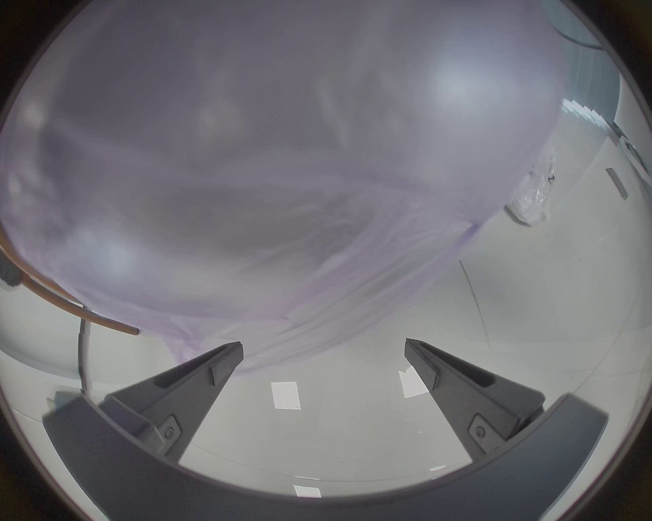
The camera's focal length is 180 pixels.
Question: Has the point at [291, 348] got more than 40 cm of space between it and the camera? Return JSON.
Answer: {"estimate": false}

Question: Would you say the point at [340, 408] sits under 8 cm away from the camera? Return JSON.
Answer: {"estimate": false}

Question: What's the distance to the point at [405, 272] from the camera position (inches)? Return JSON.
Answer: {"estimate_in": 8.3}

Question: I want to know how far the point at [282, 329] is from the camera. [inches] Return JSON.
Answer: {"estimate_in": 9.2}

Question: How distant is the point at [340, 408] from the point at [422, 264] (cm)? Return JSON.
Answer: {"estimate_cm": 20.7}

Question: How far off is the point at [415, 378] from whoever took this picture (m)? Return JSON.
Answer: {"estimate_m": 0.163}

